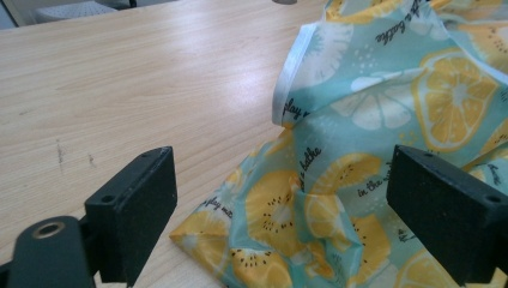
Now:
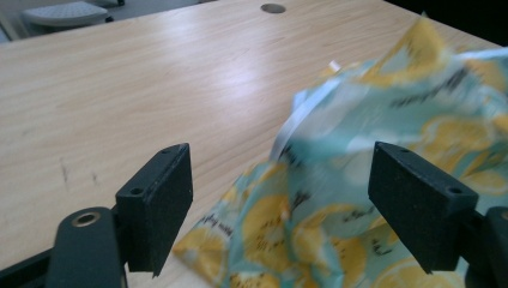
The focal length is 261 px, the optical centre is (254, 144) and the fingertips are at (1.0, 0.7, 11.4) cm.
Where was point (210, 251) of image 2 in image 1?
[211, 236]
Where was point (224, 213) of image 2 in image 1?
[228, 195]
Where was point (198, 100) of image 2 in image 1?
[204, 85]
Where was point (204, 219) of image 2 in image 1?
[205, 202]
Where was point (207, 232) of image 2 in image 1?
[209, 215]
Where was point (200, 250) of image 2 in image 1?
[201, 235]
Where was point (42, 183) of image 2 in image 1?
[35, 163]
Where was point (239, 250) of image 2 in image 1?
[242, 227]
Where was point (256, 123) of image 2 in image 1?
[265, 108]
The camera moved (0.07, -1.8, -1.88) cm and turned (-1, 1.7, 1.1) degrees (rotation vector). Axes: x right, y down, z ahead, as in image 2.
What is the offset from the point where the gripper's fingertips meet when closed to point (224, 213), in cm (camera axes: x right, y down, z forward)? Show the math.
In image 1: (228, 195)
Lens distortion: small
Corrected for the turn = (228, 195) rotated by (1, -1.7, -1.1) degrees = (221, 191)
Disparity in y = 191 - 213 = -22 px
Pixels from centre = 191 - 144 = 47 px
Depth = (focal length * move down - pixels from centre * move ahead) / disparity = (261 * (-1.8) - 47 * (-1.88)) / (-22) = (-469.8 - (-88.36)) / (-22) = -381.44 / (-22) = 17.3 cm
Right of the camera = (x - centre x) * depth / focal length = (224 - 254) * 17.3 / 261 = -2.0 cm
Down from the camera = (y - centre y) * depth / focal length = (213 - 144) * 17.3 / 261 = 4.6 cm
Offset = (right, down, depth) - fingertips = (-2.0, 4.6, 17.3) - (1.0, 0.7, 11.4) = (-3.0, 3.9, 5.9) cm
Would closing now pinch that exact spot? no
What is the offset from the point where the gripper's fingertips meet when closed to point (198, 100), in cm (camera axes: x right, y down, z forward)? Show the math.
In image 1: (204, 85)
Lens distortion: small
Corrected for the turn = (204, 85) rotated by (1, -1.7, -1.1) degrees = (195, 81)
Disparity in y = 81 - 100 = -19 px
Pixels from centre = 81 - 144 = -63 px
Depth = (focal length * move down - pixels from centre * move ahead) / disparity = (261 * (-1.8) - (-63) * (-1.88)) / (-19) = (-469.8 - 118.44) / (-19) = -588.24 / (-19) = 31.0 cm
Right of the camera = (x - centre x) * depth / focal length = (198 - 254) * 31.0 / 261 = -6.7 cm
Down from the camera = (y - centre y) * depth / focal length = (100 - 144) * 31.0 / 261 = -5.2 cm
Offset = (right, down, depth) - fingertips = (-6.7, -5.2, 31.0) - (1.0, 0.7, 11.4) = (-7.7, -5.9, 19.6) cm
Would closing now pinch that exact spot? no
